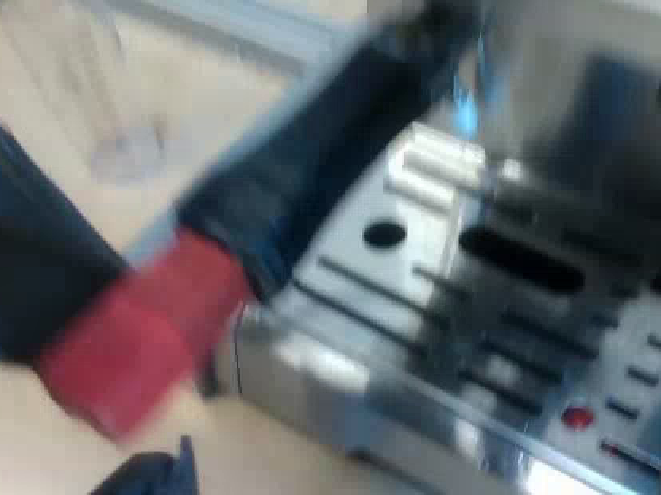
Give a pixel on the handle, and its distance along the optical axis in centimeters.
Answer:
(315, 134), 27.9 centimeters

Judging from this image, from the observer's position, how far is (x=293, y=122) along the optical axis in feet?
0.928

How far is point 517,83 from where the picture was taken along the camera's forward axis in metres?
0.379

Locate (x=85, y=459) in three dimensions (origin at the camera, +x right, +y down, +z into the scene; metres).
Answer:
(-0.107, 0.093, 0.431)

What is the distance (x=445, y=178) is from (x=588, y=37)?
22.2 cm

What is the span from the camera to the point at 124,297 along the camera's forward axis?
0.225m

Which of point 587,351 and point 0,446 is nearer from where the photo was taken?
point 587,351

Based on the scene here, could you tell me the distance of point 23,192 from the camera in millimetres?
209

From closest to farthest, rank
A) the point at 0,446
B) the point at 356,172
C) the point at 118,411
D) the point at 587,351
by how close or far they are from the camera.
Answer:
the point at 118,411 < the point at 356,172 < the point at 587,351 < the point at 0,446

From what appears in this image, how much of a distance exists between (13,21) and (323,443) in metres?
0.244

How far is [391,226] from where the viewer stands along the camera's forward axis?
0.413 meters

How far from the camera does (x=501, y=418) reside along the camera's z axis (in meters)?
0.341

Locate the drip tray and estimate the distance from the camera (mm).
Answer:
[523, 324], 366 mm

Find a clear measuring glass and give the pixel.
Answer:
[78,62]

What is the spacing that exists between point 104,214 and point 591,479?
31.2cm

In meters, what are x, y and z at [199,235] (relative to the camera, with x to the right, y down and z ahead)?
(-0.032, -0.003, 0.244)

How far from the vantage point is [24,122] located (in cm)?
59.8

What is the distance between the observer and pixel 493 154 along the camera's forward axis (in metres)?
0.417

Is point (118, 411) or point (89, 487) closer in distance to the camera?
point (118, 411)

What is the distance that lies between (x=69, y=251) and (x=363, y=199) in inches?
8.71
